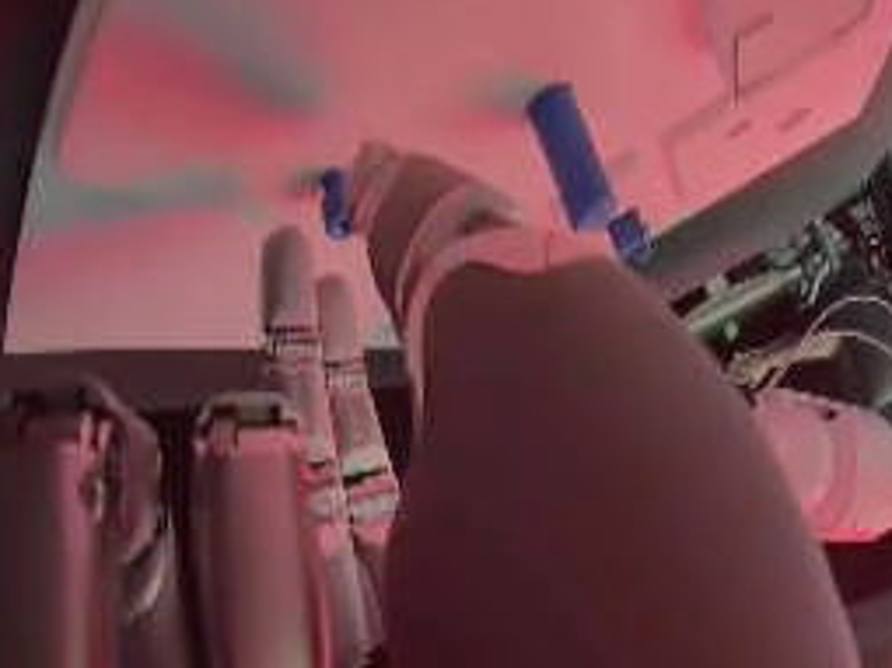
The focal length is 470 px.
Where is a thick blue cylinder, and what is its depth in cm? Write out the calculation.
Pixel: (554, 117)
Opposite edges: (546, 91), (599, 227)
Span in the image = √((599 - 546)² + (227 - 91)²) = 146 px
True span ≈ 3.9 cm
Distance = focal length · true span / span in the image = 470 · 3.9 / 146 = 12.6 cm
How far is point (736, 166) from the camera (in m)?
0.27
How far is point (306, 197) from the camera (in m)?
0.15
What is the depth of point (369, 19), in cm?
10.4
